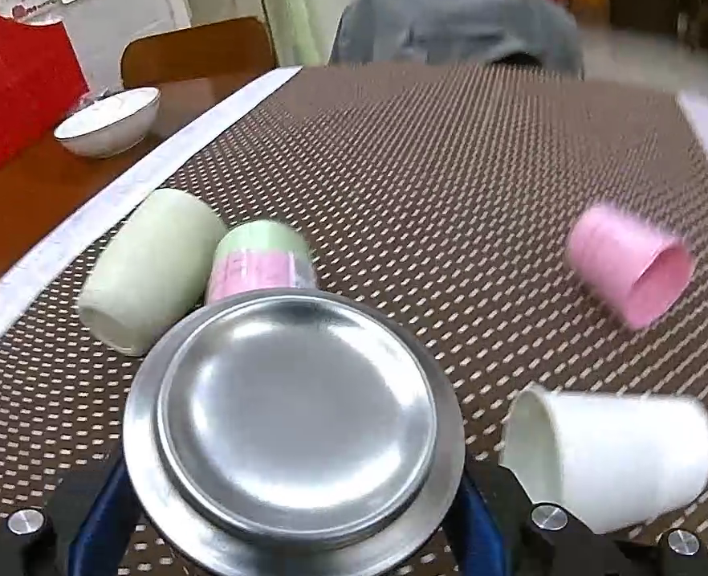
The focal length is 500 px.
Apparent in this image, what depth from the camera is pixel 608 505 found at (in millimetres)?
163

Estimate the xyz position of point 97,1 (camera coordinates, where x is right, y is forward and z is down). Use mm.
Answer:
(-689, 1086, -818)

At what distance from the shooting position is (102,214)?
48.5 cm

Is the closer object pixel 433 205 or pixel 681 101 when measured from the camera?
pixel 433 205

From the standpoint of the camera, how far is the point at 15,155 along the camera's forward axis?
0.758 m

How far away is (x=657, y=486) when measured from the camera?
16.7 cm

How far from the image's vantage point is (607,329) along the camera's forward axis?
0.947 feet

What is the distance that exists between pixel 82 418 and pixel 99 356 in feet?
0.191

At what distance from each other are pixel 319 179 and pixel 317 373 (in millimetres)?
401

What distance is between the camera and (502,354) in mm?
286

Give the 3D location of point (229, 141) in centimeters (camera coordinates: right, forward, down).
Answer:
(-14.9, 57.9, -18.1)

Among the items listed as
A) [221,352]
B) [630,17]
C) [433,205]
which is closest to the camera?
[221,352]

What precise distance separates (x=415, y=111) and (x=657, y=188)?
29.9 cm

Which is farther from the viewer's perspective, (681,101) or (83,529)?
(681,101)

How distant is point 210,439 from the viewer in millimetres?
79

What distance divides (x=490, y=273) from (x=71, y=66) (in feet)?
3.191

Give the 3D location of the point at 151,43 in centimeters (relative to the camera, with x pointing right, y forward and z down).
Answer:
(-47.0, 102.1, -59.6)

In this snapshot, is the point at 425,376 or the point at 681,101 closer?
the point at 425,376

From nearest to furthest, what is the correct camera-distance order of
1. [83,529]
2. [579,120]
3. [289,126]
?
[83,529] → [579,120] → [289,126]

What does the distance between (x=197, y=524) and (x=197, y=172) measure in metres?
0.505

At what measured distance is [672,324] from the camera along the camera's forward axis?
282 millimetres

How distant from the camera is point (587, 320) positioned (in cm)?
29.6

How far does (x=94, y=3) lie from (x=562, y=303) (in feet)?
4.575
